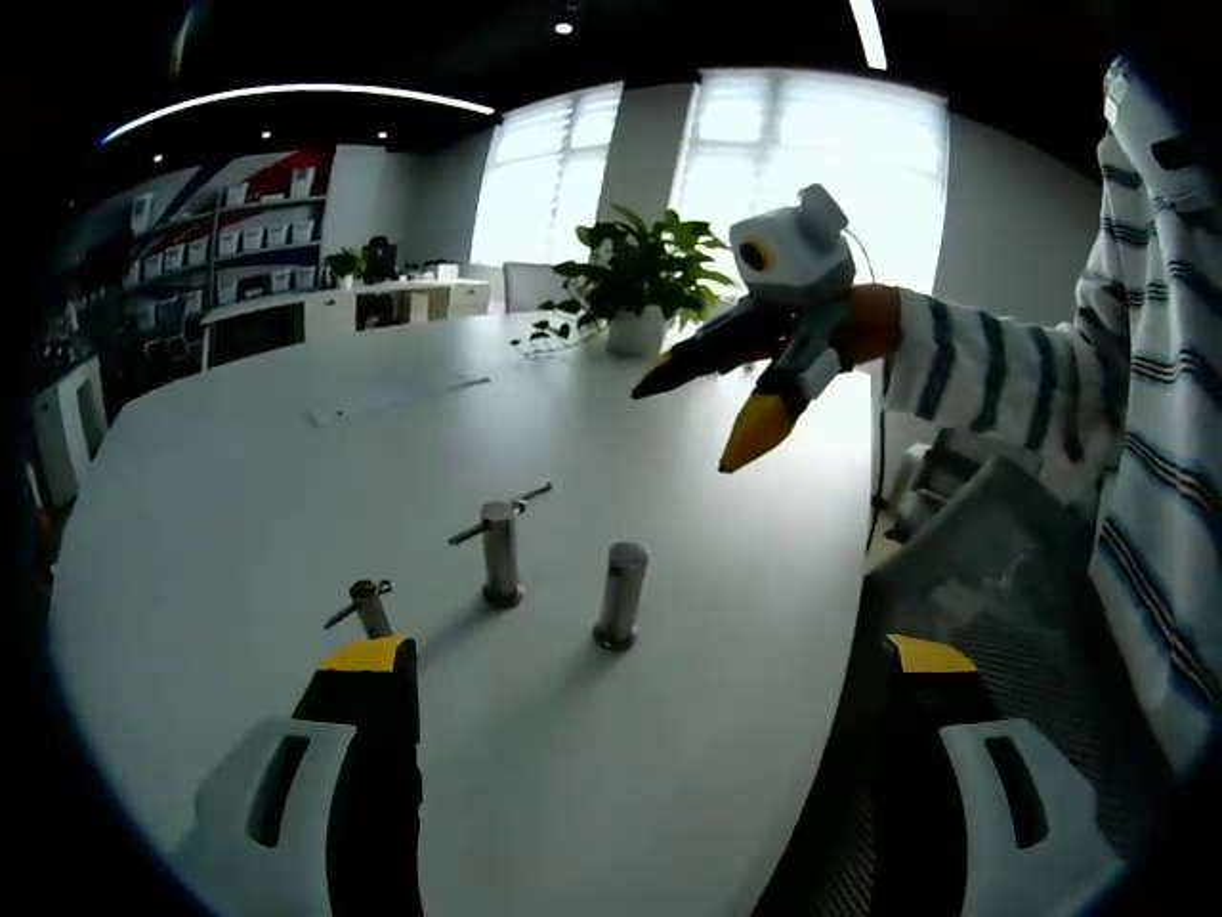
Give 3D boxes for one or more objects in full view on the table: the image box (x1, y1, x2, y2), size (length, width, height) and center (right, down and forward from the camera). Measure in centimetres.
- metal cylinder: [592, 543, 649, 651], [2.3, 1.4, 6.5], [0.4, 7.7, 20.5] cm
- metal cylinder: [481, 501, 525, 608], [2.0, 1.7, 6.5], [-6.4, 5.9, 22.1] cm

